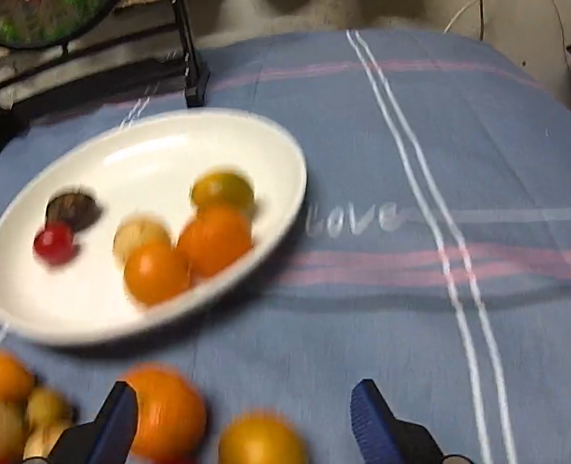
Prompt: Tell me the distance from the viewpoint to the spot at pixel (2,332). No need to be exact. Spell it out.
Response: nine inches

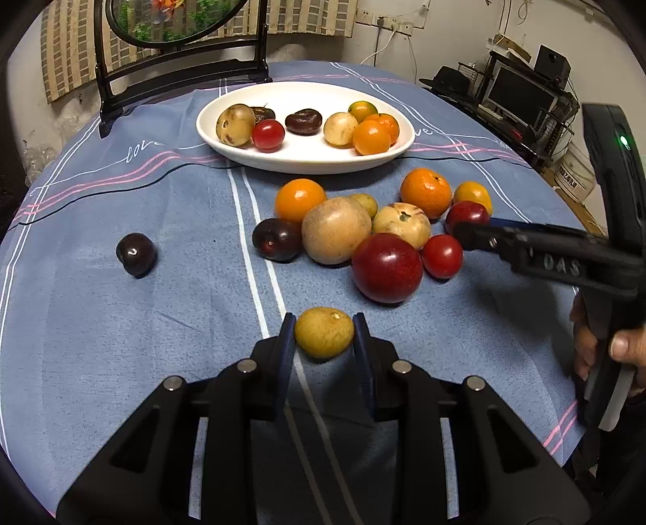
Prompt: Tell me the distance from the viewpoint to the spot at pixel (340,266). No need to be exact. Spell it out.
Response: six inches

